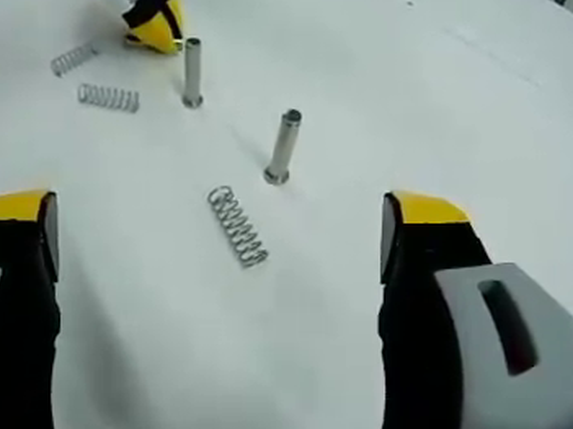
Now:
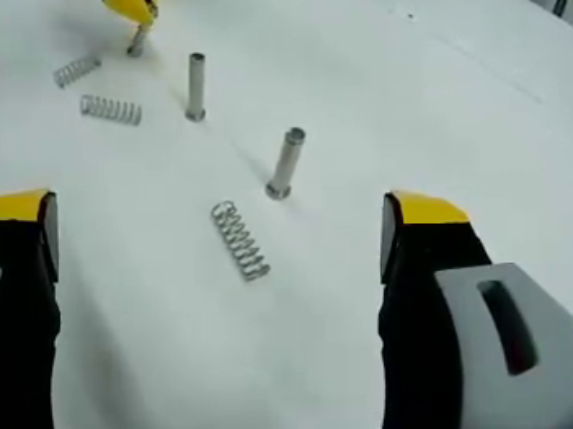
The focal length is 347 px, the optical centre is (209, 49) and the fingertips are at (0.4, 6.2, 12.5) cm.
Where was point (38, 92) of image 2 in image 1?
[36, 82]
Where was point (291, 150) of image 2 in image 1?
[288, 133]
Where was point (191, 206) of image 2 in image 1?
[188, 191]
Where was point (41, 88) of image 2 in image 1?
[39, 78]
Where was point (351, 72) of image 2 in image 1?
[350, 58]
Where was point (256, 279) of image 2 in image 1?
[253, 266]
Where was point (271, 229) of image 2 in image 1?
[269, 214]
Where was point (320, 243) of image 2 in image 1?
[319, 229]
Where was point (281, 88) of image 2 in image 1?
[279, 74]
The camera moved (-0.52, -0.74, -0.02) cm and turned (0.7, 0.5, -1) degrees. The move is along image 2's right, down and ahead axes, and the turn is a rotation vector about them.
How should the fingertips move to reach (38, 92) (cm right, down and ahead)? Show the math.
In image 1: (36, 82)
Lens distortion: too large to triangulate
Depth ≈ 29.6 cm
Right of the camera ≈ -16.1 cm
Down from the camera ≈ 4.0 cm
Offset = (right, down, depth) - fingertips = (-16.1, 4.0, 29.6) - (0.4, 6.2, 12.5) = (-16.5, -2.2, 17.1) cm
Would closing now pinch that exact spot? no
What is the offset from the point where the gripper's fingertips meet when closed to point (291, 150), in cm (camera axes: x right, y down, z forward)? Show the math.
In image 1: (288, 133)
Lens distortion: too large to triangulate
Depth ≈ 19.2 cm
Right of the camera ≈ 4.8 cm
Down from the camera ≈ 5.9 cm
Offset = (right, down, depth) - fingertips = (4.8, 5.9, 19.2) - (0.4, 6.2, 12.5) = (4.4, -0.3, 6.7) cm
Would closing now pinch that exact spot? no
